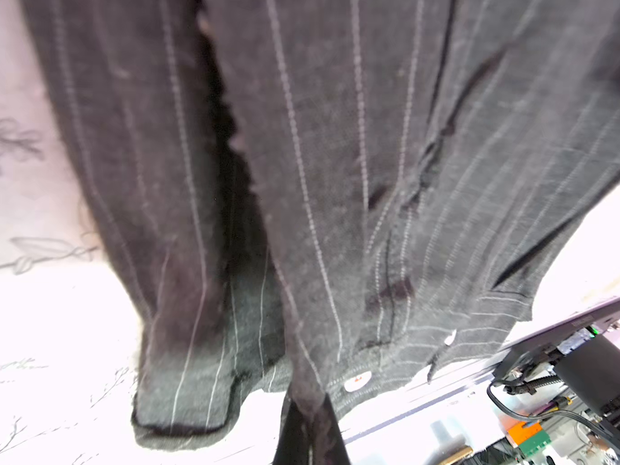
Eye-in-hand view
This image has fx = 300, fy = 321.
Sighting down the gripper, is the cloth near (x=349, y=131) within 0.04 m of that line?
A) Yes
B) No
B
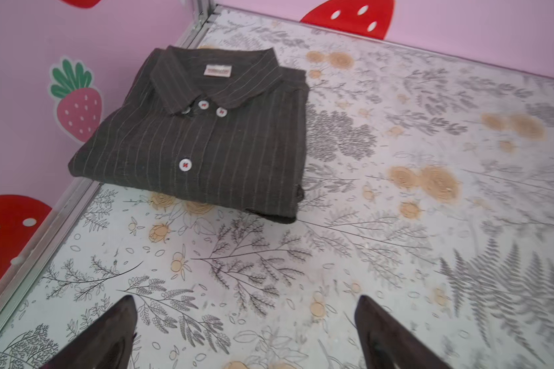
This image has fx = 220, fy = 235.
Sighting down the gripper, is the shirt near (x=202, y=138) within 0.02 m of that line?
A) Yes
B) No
B
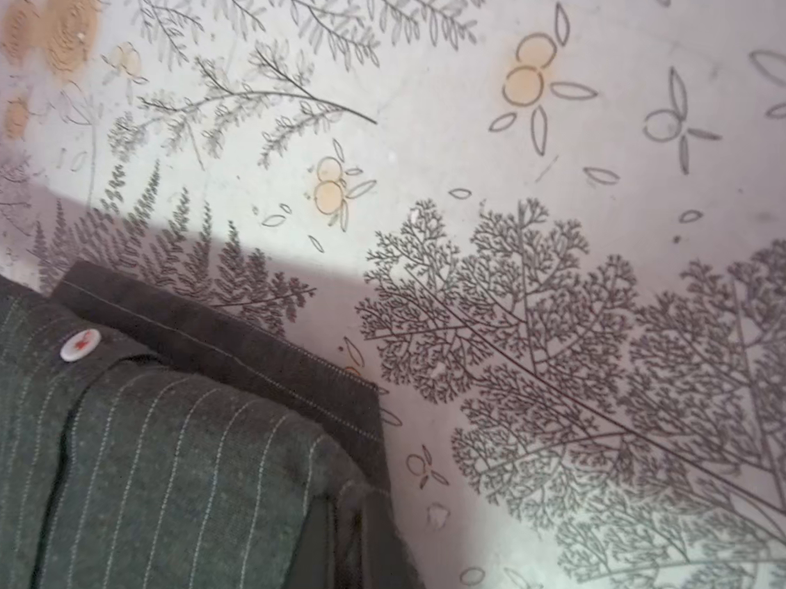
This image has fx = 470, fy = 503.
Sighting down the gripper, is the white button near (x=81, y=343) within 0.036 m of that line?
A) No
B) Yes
A
